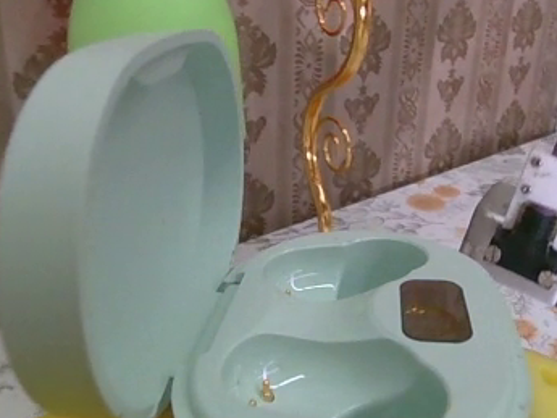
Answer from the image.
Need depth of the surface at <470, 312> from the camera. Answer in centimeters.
7.7 cm.

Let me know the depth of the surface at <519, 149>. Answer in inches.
31.2 in.

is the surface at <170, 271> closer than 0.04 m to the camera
No.

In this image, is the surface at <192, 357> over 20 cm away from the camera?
No.

